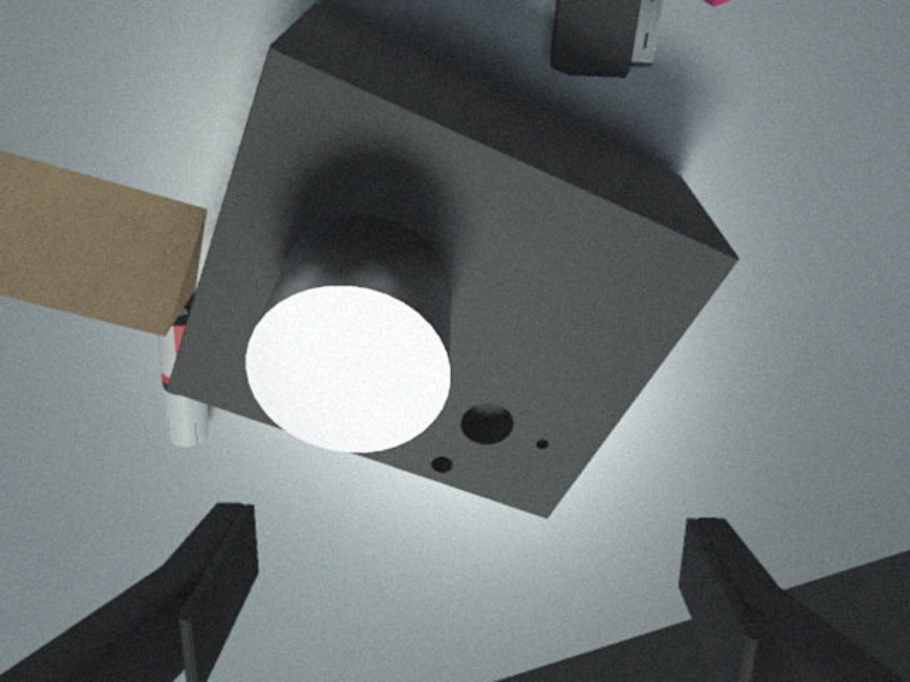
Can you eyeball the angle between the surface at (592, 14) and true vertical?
~90°
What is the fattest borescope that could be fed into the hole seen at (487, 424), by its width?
~0.7 in
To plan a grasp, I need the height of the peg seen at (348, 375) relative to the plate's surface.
~1.7 in
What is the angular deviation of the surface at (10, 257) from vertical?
~44°
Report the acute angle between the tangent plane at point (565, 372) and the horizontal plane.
~0°
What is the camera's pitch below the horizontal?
~57°
